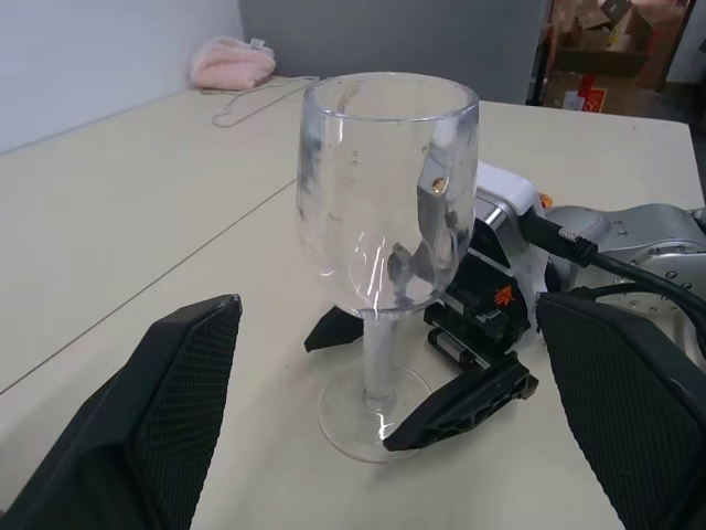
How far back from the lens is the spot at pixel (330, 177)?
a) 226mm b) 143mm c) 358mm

b) 143mm

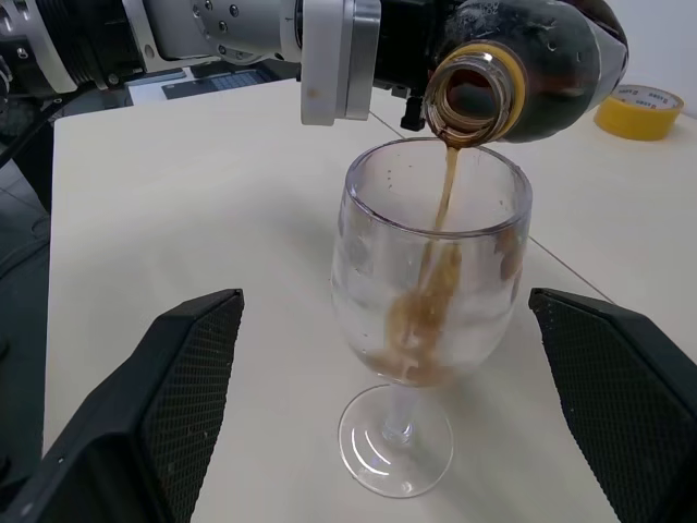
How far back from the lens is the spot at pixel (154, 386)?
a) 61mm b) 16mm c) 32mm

a) 61mm

